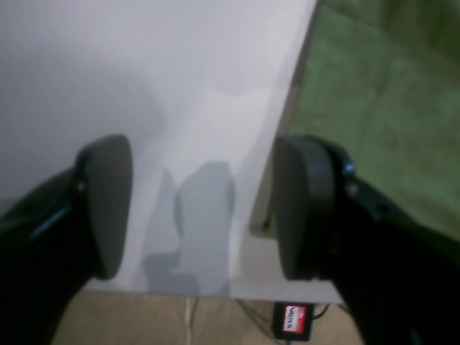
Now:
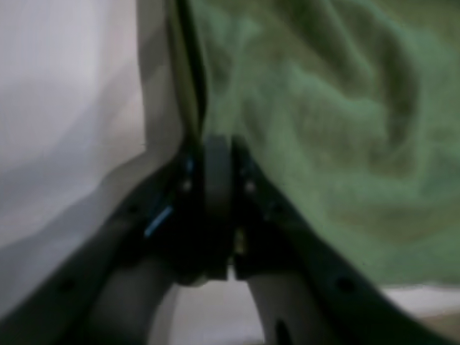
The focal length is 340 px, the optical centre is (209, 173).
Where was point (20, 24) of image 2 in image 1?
[241, 104]
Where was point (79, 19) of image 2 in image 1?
[272, 96]
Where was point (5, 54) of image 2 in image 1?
[233, 121]
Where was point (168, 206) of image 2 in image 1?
on the gripper
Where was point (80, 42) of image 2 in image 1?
[272, 109]
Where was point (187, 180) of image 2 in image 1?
on the gripper
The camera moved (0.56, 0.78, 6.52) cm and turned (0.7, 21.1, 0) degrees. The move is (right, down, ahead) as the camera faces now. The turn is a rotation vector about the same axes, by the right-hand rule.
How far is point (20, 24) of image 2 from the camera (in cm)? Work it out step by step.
Same point in image 1: (241, 104)
Lens distortion: small
Without the rotation = (241, 104) rotated by (-0.7, -21.1, 0) degrees = (113, 106)
Disparity in x = 113 − 20 = 93 px
Pixels from centre = 113 − 209 = -96 px
Depth = (focal length × move right − pixels from centre × move ahead) / disparity = (340 × 0.56 − (-96) × 6.52) / 93 = (190.4 − (-625.92)) / 93 = 816.32 / 93 = 8.8 cm
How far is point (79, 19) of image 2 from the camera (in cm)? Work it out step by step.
Same point in image 1: (272, 96)
Lens distortion: small
Without the rotation = (272, 96) rotated by (-0.7, -21.1, 0) degrees = (145, 100)
Disparity in y = 100 − 19 = 81 px
Pixels from centre = 100 − 173 = -73 px
Depth = (focal length × move down − pixels from centre × move ahead) / disparity = (340 × 0.78 − (-73) × 6.52) / 81 = (265.2 − (-475.96)) / 81 = 741.16 / 81 = 9.2 cm
